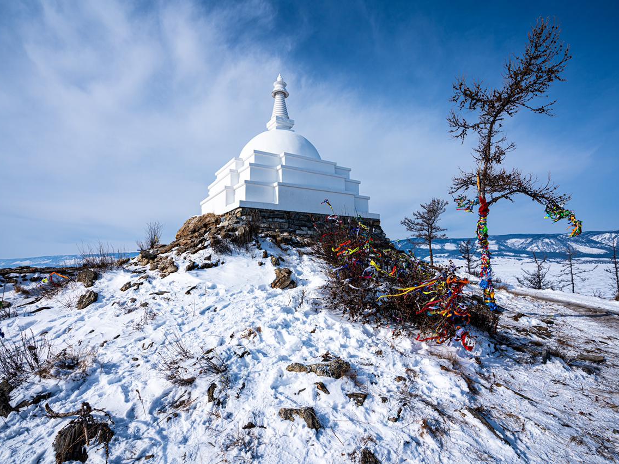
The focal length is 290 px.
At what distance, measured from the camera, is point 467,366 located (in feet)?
14.3

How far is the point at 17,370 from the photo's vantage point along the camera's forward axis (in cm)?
385

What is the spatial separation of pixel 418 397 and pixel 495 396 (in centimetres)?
109

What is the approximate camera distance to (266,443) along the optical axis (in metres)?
2.85

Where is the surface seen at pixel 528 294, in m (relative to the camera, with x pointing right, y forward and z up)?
(8.23, 10.84, -2.35)

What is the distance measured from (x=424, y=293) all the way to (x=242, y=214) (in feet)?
25.5

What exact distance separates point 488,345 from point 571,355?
1.73 metres

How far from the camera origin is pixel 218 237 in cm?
912

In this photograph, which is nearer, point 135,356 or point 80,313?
point 135,356

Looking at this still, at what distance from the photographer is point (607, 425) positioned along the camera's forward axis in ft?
10.9

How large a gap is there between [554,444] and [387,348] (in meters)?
2.06

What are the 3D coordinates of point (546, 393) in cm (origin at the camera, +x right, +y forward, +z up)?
(323, 394, -221)

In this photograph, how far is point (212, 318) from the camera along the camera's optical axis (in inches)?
209

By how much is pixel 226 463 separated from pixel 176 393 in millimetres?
1218

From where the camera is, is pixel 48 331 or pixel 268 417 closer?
pixel 268 417

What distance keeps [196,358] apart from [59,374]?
69.6 inches

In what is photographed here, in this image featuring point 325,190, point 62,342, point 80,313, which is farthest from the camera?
point 325,190

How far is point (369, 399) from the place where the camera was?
3458mm

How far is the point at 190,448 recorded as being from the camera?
279 centimetres

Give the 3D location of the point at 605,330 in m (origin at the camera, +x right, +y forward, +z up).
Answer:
(7.21, 7.05, -2.40)

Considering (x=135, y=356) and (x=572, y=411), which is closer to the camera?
(x=572, y=411)

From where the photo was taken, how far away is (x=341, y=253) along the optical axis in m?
6.18

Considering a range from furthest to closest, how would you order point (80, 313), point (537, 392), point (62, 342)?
point (80, 313) > point (62, 342) > point (537, 392)
